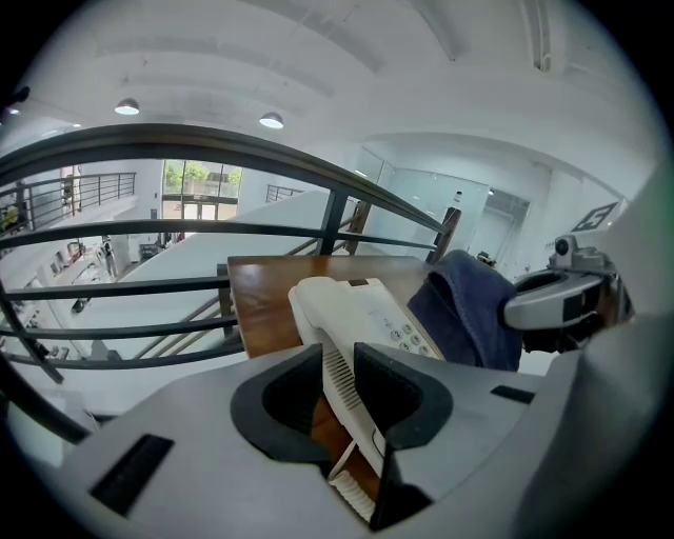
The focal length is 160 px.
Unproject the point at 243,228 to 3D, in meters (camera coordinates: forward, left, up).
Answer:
(0.396, 0.268, 0.114)

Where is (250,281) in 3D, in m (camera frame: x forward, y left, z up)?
(0.300, 0.184, -0.024)

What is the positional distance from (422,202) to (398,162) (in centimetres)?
154.4

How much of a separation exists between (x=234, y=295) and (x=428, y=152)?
196.12 inches

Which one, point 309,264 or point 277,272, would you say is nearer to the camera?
point 277,272

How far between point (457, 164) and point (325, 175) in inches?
180.87

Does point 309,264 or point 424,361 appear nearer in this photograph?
point 424,361

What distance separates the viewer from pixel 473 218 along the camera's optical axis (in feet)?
10.570

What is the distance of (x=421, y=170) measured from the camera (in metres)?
3.987

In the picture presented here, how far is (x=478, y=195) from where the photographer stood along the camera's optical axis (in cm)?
302.0

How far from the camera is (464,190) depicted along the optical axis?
10.636ft

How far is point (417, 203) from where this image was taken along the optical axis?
4239mm

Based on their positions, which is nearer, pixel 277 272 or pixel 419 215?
pixel 277 272

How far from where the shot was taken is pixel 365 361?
0.303ft

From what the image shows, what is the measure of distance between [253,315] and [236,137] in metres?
0.368

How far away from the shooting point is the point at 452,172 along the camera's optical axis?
3.319 metres

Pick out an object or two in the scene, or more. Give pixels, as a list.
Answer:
- telephone [363, 321]
- railing [159, 148]

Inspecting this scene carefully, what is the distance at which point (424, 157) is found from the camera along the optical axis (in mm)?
3498
